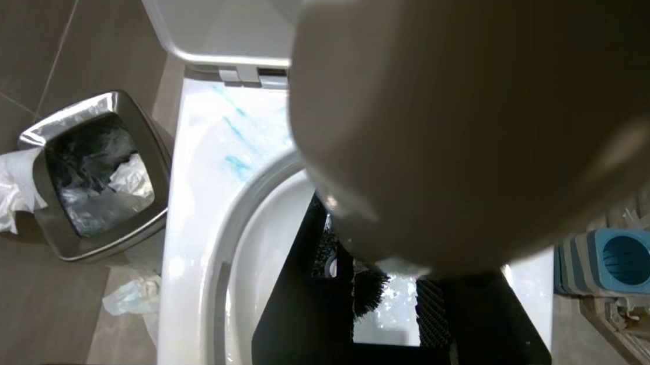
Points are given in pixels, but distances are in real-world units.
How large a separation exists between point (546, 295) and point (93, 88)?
0.794m

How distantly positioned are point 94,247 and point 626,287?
31.33 inches

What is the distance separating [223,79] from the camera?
0.415 meters

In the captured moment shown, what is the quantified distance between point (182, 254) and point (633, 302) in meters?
0.742

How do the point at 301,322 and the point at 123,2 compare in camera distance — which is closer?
the point at 301,322

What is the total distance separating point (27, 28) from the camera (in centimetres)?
58.0

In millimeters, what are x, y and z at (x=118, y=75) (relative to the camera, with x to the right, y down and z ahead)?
(-420, -219, 790)

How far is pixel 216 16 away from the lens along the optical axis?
33.8cm

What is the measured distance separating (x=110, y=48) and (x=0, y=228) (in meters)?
0.396

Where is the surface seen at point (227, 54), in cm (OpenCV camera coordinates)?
(-9.7, -12.8, 38.2)

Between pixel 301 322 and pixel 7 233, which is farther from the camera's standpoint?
pixel 7 233

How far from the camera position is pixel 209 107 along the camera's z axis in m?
0.419

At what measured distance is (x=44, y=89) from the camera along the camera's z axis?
0.617 metres

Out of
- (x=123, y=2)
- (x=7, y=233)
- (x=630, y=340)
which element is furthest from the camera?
(x=123, y=2)

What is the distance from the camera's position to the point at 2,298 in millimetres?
573

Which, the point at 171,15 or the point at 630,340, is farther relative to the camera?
the point at 630,340

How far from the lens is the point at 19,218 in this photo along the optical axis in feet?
1.775

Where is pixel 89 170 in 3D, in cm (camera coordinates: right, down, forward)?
(-38.9, -2.0, 64.2)

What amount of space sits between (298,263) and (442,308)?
3.4 centimetres

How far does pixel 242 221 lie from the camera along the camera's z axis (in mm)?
424

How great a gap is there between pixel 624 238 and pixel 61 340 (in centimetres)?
99.2

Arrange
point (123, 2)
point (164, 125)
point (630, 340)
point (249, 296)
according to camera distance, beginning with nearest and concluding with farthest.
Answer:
point (249, 296), point (630, 340), point (123, 2), point (164, 125)

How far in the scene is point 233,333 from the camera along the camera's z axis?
0.416 m
